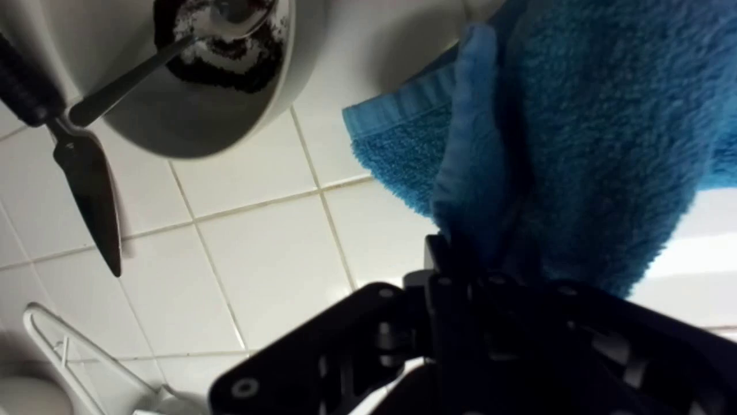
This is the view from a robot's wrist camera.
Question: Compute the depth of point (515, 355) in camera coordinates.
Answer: 3.9 in

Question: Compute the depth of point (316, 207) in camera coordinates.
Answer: 10.6 in

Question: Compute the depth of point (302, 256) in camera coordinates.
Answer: 11.3 in

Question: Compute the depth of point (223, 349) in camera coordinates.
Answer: 13.6 in

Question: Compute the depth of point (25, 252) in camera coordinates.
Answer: 16.2 in

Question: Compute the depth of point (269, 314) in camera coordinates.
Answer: 12.4 in

